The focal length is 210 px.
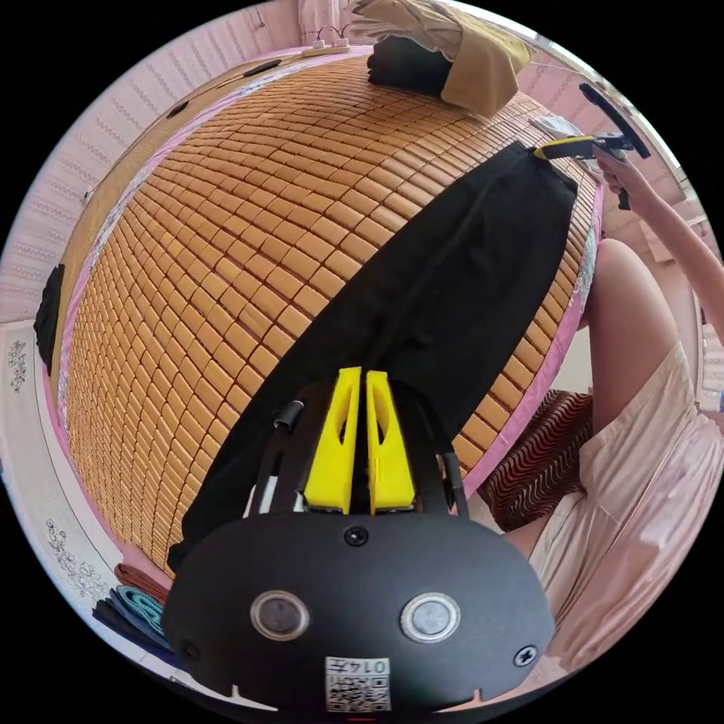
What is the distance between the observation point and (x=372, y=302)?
0.206 m

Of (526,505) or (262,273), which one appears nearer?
(262,273)

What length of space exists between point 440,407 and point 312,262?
0.651ft

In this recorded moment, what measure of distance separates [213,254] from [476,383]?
0.352m

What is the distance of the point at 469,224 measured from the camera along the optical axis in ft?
0.651

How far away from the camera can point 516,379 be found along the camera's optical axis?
7.73 inches

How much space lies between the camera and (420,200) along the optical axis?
199mm

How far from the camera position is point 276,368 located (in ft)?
0.671

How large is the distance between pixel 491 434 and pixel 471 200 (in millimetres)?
285

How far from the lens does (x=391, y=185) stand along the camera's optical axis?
0.199 m

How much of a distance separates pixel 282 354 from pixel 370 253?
0.138 m

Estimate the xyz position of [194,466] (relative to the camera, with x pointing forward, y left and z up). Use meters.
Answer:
(0.207, 0.221, -0.127)

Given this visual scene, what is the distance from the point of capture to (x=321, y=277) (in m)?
0.205

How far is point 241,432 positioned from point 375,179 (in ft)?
1.110

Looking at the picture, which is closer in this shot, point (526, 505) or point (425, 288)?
point (425, 288)

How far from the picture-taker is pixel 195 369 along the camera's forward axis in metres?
0.210

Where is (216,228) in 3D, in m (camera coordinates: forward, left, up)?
(0.213, 0.204, 0.193)

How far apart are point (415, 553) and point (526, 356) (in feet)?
0.770

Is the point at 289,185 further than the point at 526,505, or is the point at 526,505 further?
the point at 526,505

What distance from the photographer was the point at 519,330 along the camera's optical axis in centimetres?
19.3

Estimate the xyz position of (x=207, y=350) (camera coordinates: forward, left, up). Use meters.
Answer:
(0.209, 0.185, 0.022)
